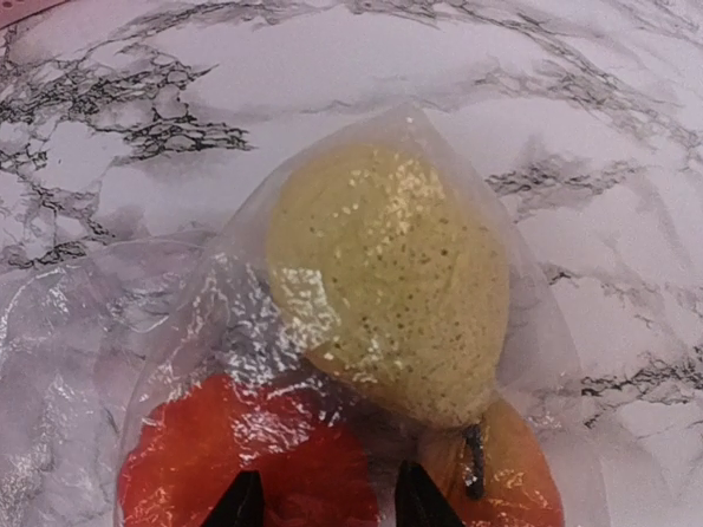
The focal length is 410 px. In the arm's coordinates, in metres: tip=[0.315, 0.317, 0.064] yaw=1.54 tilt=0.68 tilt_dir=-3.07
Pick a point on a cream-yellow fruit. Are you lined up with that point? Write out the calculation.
Cream-yellow fruit: pixel (389, 274)
Where the gripper would land if lowered vertically: (329, 484)
Offset right in the image ≈ 0.015 m
Offset up in the image ≈ 0.053 m
Image right, in the arm's axes = (cos(yaw), sin(yaw)) = (cos(1.54), sin(1.54)) = (0.031, 1.000)
Image up, in the arm's axes = (-sin(yaw), cos(yaw)) = (-1.000, 0.031)
Move = offset right * image right + offset up * image up = 0.015 * (0.031, 1.000) + 0.053 * (-1.000, 0.031) = (-0.053, 0.017) m
Target = tip + move = (0.315, 0.317) + (-0.053, 0.017) = (0.262, 0.334) m
Length of the move = sqrt((-0.053)^2 + 0.017^2) = 0.056 m
Lined up (within 0.02 m)? 0.056 >= 0.02, so no
